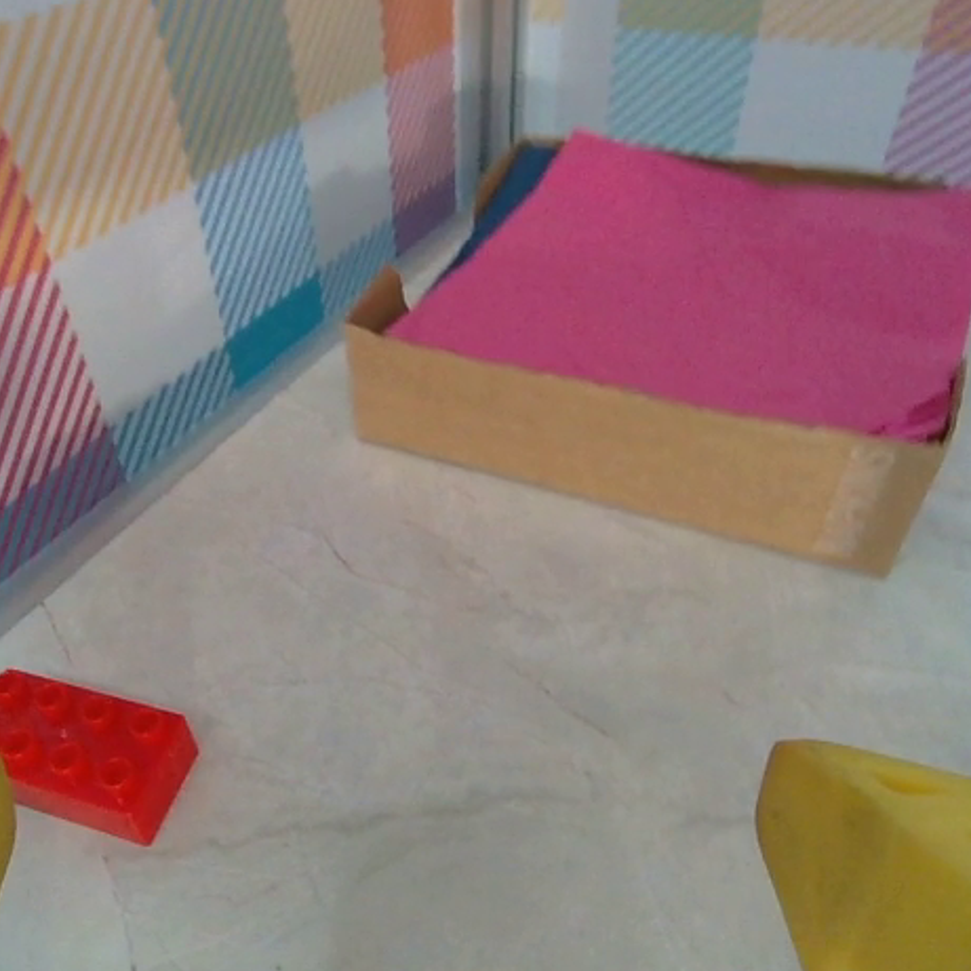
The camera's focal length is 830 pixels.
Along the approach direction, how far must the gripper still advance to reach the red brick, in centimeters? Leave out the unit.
10.2
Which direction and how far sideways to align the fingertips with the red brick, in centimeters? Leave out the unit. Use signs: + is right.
-8.2
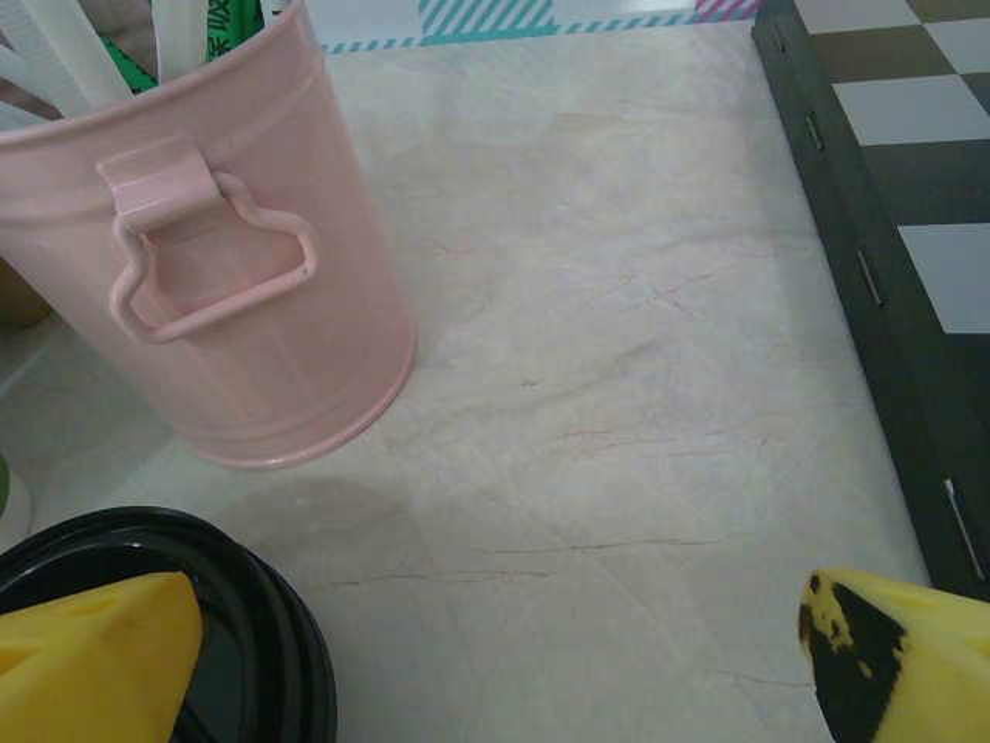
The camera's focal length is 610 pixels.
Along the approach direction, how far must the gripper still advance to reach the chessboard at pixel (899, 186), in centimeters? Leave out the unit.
11.5
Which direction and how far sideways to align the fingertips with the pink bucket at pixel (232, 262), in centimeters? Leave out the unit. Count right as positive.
-5.9
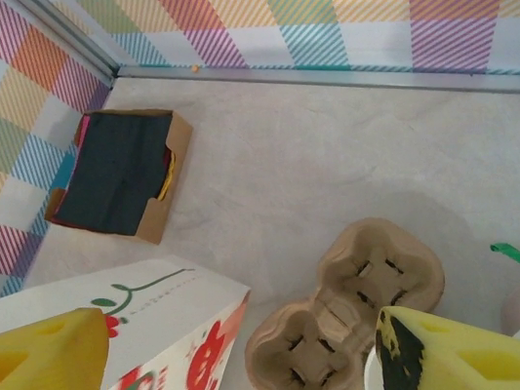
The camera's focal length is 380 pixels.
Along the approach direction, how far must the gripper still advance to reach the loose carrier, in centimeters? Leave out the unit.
20.1
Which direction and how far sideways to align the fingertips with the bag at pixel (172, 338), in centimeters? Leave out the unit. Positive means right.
-4.7
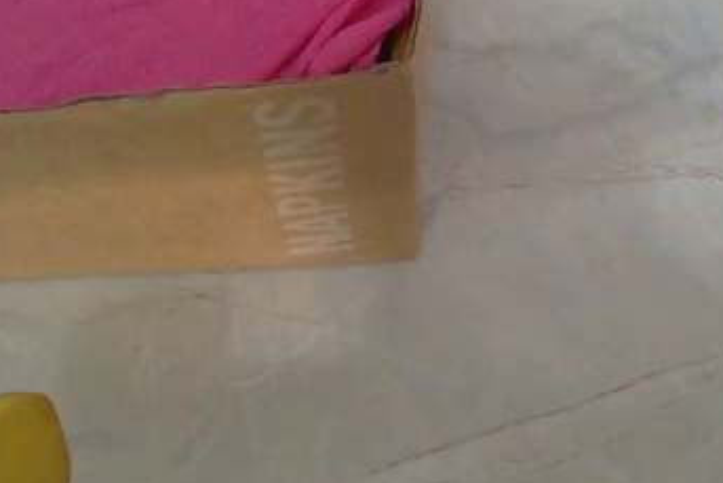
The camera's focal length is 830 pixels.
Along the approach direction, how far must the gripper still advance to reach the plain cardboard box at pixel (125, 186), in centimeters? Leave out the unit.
4.7
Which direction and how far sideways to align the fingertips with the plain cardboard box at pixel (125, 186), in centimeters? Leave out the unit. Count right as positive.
-5.6
